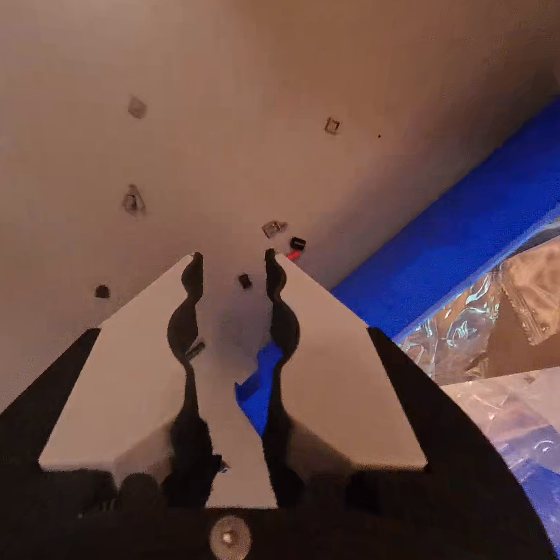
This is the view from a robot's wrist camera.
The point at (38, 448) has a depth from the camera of 58 mm.
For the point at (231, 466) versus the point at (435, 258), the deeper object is the point at (231, 466).
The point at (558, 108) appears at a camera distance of 246 mm.
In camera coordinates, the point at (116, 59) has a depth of 196 mm.
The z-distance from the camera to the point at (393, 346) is 93 mm.
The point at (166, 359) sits 80 mm from the camera.
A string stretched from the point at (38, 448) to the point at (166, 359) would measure 30 mm.
